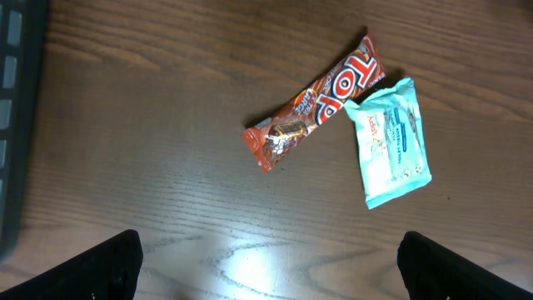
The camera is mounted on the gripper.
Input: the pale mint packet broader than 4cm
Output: Yes
